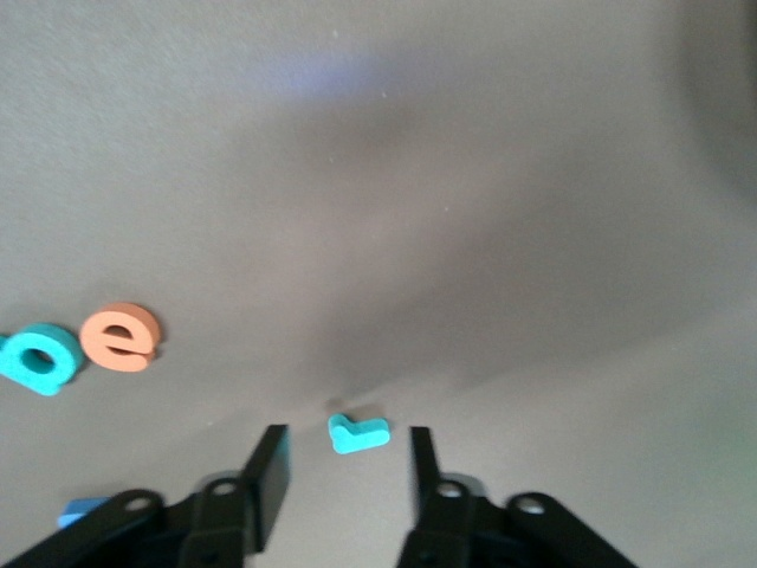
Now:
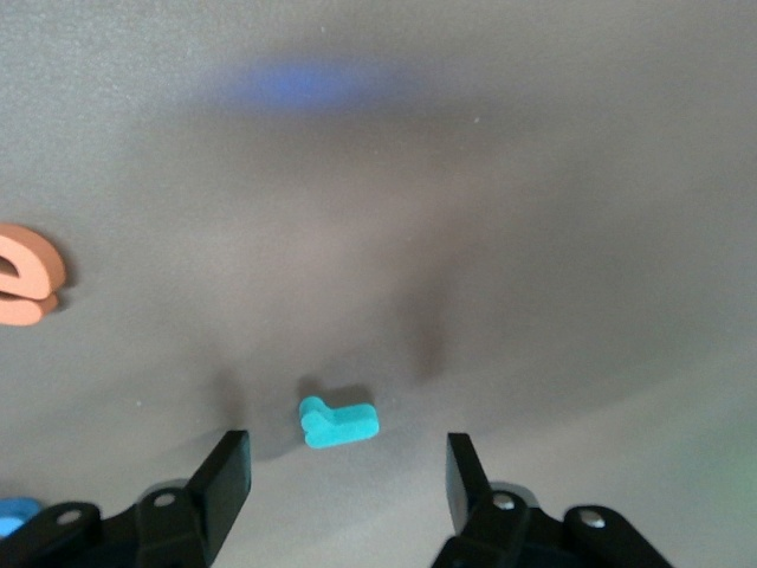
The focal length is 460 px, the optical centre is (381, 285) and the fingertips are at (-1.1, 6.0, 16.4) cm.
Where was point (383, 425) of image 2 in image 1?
[394, 433]
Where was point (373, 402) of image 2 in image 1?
[385, 417]
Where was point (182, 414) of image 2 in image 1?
[242, 430]
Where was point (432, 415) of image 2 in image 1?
[434, 423]
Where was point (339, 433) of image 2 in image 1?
[359, 441]
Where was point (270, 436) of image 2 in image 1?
[308, 443]
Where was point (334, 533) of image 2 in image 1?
[360, 521]
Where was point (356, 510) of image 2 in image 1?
[377, 503]
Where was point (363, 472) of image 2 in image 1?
[381, 472]
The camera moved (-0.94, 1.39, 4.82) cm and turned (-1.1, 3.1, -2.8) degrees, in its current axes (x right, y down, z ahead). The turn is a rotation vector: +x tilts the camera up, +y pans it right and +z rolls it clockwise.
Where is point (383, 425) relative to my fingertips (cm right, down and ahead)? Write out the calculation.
In image 1: (394, 433)
Lens distortion: small
Corrected for the turn = (394, 433) rotated by (1.1, -3.1, 2.8) degrees = (362, 423)
Disparity in x = 362 - 383 = -21 px
Pixels from centre = 362 - 381 = -19 px
Depth = (focal length * move right - pixels from centre * move ahead) / disparity = (460 * (-0.94) - (-19) * 4.82) / (-21) = (-432.4 - (-91.58)) / (-21) = -340.82 / (-21) = 16.2 cm
Right of the camera = (x - centre x) * depth / focal length = (383 - 381) * 16.2 / 460 = 0.1 cm
Down from the camera = (y - centre y) * depth / focal length = (425 - 285) * 16.2 / 460 = 4.9 cm
Offset = (right, down, depth) - fingertips = (0.1, 4.9, 16.2) - (-1.1, 6.0, 16.4) = (1.2, -1.1, -0.2) cm
If I closed now, would that point be between the fingertips? maybe
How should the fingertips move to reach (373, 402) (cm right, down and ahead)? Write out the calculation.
In image 1: (385, 417)
Lens distortion: small
Corrected for the turn = (385, 417) rotated by (1.1, -3.1, 2.8) degrees = (354, 407)
Disparity in x = 354 - 373 = -19 px
Pixels from centre = 354 - 381 = -27 px
Depth = (focal length * move right - pixels from centre * move ahead) / disparity = (460 * (-0.94) - (-27) * 4.82) / (-19) = (-432.4 - (-130.14)) / (-19) = -302.26 / (-19) = 15.9 cm
Right of the camera = (x - centre x) * depth / focal length = (373 - 381) * 15.9 / 460 = -0.3 cm
Down from the camera = (y - centre y) * depth / focal length = (402 - 285) * 15.9 / 460 = 4.0 cm
Offset = (right, down, depth) - fingertips = (-0.3, 4.0, 15.9) - (-1.1, 6.0, 16.4) = (0.8, -2.0, -0.5) cm
If I closed now, would that point be between the fingertips? no
